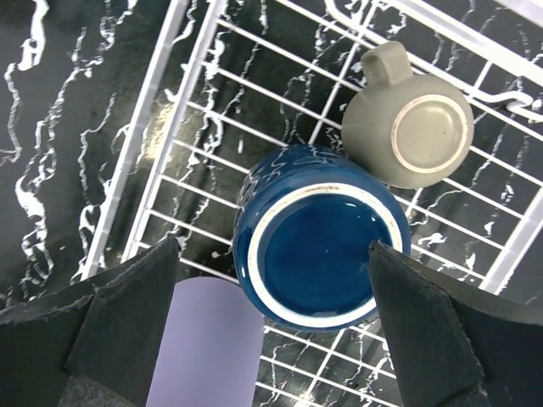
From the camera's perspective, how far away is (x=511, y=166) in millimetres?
273

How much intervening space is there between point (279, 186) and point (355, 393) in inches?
11.01

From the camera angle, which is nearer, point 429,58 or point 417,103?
point 417,103

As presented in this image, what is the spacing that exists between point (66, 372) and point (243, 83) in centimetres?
22.3

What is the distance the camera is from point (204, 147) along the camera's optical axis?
0.26 metres

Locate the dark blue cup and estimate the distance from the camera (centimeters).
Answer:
(318, 242), 14.9 centimeters

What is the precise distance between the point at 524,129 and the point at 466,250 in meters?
0.11

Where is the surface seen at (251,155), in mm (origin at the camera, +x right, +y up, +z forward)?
(-19, 41, 267)

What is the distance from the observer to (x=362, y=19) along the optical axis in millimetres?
242

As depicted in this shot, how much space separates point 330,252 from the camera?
151 mm

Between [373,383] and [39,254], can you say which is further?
[373,383]

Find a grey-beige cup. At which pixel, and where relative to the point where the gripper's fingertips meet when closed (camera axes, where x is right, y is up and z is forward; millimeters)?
(413, 140), offset (72, 53, 19)

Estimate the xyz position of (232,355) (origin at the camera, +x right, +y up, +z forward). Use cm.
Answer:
(-2.4, -8.4, 18.8)

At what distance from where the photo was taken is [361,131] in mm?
181

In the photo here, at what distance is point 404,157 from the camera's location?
0.17 meters

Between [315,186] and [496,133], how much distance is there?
209 millimetres

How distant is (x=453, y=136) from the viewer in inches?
6.65

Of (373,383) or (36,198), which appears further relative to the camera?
(373,383)

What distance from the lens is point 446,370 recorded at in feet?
0.27
